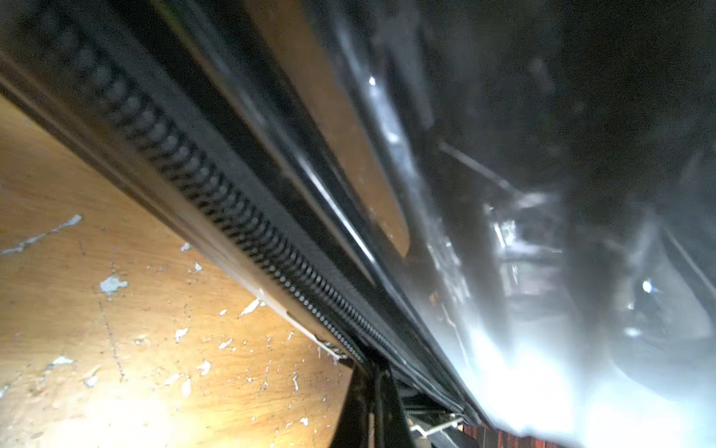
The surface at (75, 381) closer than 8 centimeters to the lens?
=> no
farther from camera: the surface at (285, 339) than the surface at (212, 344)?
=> yes
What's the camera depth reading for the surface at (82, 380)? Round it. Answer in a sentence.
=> From where the picture was taken, the surface at (82, 380) is about 11 centimeters away.
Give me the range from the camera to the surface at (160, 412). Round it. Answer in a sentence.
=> The range from the camera to the surface at (160, 412) is 13 centimeters.
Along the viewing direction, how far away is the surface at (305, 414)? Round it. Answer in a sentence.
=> The depth of the surface at (305, 414) is 21 centimeters.
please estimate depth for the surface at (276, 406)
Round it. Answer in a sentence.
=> The surface at (276, 406) has a depth from the camera of 19 centimeters.
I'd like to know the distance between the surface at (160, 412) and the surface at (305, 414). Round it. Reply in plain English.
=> Straight-line distance, the surface at (160, 412) to the surface at (305, 414): 12 centimeters.
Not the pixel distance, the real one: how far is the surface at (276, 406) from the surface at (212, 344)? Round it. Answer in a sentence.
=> The Euclidean distance from the surface at (276, 406) to the surface at (212, 344) measures 8 centimeters.
